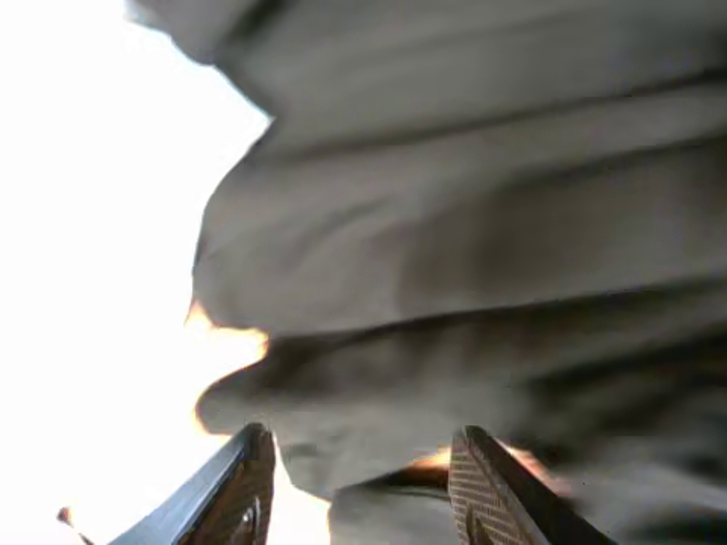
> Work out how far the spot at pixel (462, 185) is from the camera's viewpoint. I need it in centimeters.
13.7 centimeters.
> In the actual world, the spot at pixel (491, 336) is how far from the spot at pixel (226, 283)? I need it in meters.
0.100 meters.
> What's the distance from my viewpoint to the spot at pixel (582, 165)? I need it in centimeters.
12.2 centimeters.
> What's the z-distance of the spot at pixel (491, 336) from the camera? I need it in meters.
0.152 meters.
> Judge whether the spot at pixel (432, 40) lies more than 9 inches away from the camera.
Nope.
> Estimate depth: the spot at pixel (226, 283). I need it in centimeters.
18.9 centimeters.
